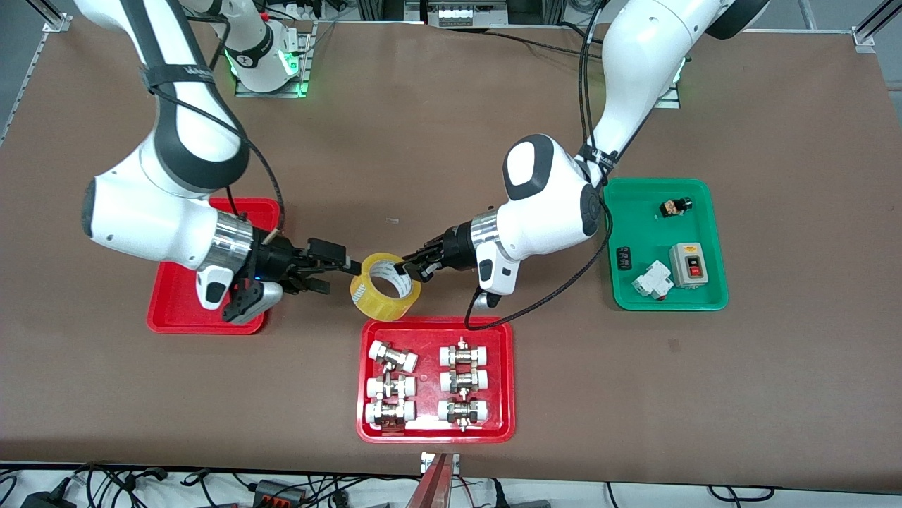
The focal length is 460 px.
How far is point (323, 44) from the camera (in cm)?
132.3
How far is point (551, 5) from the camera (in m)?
2.082
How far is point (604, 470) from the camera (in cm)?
96.3
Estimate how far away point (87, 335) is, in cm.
105.4
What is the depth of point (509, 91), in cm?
126.2
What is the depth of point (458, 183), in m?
1.184
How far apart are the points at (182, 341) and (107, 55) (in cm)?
88.3
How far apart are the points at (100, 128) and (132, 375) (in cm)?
68.7
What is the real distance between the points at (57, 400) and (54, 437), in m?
0.077
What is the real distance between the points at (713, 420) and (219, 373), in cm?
108.9
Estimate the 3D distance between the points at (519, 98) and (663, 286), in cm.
62.1
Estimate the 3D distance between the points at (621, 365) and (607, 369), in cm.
3.3
